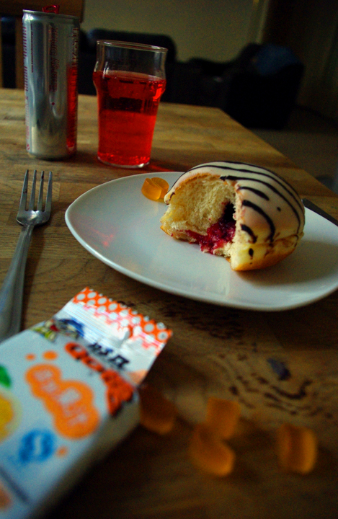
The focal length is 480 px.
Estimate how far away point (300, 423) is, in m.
0.222
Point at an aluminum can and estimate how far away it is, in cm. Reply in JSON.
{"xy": [51, 83], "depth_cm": 39.9}
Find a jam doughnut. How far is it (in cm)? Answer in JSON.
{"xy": [236, 213], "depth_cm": 31.0}
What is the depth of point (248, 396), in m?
0.230
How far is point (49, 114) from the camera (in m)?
0.412
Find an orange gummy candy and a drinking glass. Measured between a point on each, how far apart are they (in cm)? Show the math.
Orange gummy candy: at (296, 448), depth ≈ 21.2 cm
Drinking glass: at (127, 100), depth ≈ 41.6 cm
Offset across the image ≈ 24.0 cm
Depth offset = 41.6 − 21.2 = 20.4 cm
Straight-line distance = √(offset across the image² + depth offset²) = √(24.0² + 20.4²) = 31.5 cm
